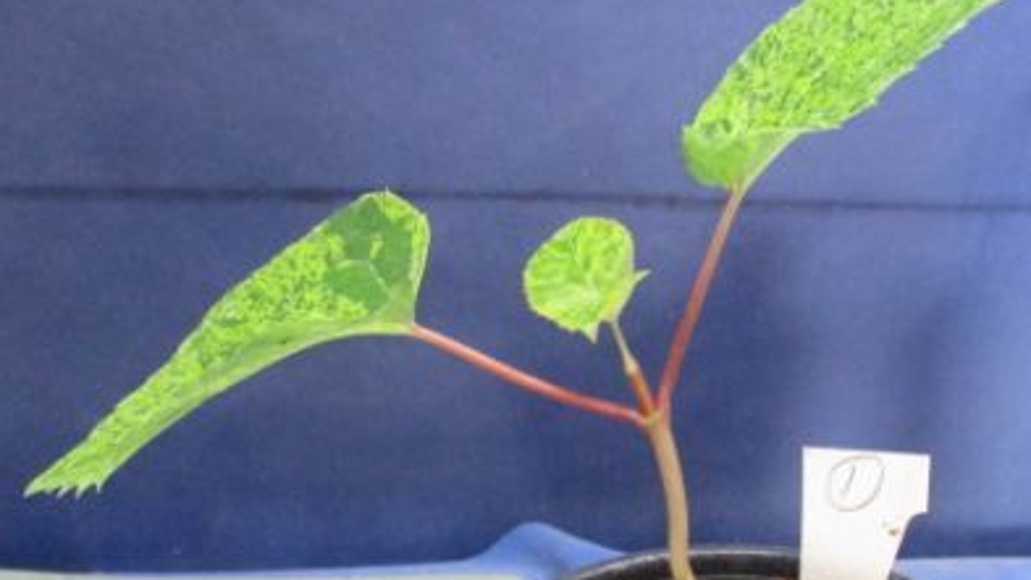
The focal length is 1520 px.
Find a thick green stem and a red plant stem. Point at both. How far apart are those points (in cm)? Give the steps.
Thick green stem: at (680, 526), depth ≈ 28.7 cm
Red plant stem: at (525, 379), depth ≈ 26.7 cm
Offset in the image plane ≈ 3.8 cm
Depth offset = 28.7 - 26.7 = 2.0 cm
Total distance = √(offset in the image plane² + depth offset²) = √(3.8² + 2.0²) = 4.3 cm
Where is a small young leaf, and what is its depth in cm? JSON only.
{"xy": [848, 56], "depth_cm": 25.3}
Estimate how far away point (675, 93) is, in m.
0.429
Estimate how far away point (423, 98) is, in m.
0.424
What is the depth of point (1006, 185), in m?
0.453
